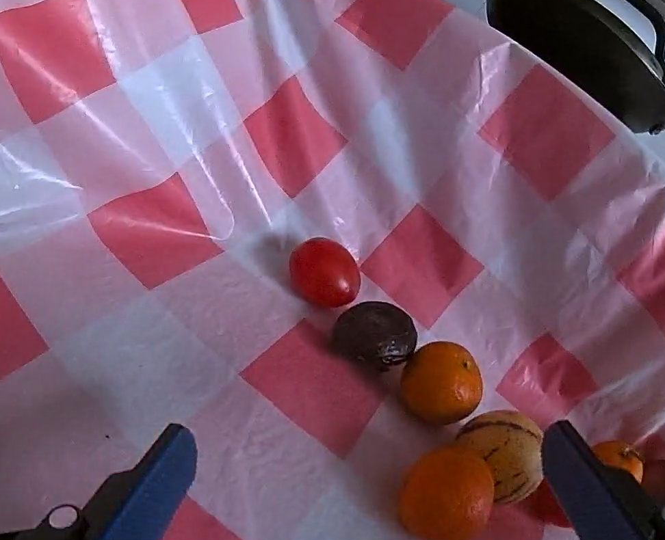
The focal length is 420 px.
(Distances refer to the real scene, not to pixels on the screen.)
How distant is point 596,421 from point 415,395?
15.1 cm

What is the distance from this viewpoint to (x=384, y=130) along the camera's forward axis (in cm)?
23.7

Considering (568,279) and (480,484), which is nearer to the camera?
(480,484)

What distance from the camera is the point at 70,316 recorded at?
14.9cm

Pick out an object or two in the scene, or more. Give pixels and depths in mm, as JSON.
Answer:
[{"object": "dark fruit", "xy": [373, 333], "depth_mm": 195}, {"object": "checked cloth", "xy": [30, 147], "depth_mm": 147}, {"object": "red tomato", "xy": [324, 273], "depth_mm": 213}]

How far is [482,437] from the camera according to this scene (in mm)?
163

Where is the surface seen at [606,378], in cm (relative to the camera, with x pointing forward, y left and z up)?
(21.7, -17.1, -6.5)

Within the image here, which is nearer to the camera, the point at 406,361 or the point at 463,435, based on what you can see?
the point at 463,435

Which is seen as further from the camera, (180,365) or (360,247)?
(360,247)

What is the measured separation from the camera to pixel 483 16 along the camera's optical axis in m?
0.668

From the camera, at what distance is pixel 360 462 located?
6.39 inches

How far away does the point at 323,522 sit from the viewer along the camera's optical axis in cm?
13.4

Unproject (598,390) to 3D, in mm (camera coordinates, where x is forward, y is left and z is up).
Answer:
(223, -170, -75)

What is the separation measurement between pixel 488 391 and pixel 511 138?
5.89 inches

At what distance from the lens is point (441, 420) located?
0.603 feet

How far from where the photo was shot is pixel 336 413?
6.98 inches

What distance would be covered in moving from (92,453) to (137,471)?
53mm

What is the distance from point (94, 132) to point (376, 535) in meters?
0.209
